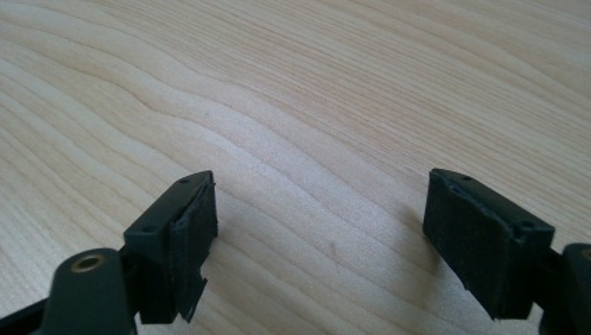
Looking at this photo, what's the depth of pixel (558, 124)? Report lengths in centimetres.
Approximately 12.9 cm.
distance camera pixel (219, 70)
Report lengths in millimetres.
I'd estimate 141 mm.
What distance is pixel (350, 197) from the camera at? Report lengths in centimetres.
Around 11.1 cm.
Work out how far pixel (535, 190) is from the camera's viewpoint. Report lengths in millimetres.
Around 114 mm.
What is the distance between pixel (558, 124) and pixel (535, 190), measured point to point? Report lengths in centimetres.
Looks like 3.8 cm.
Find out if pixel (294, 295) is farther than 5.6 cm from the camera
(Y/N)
Y
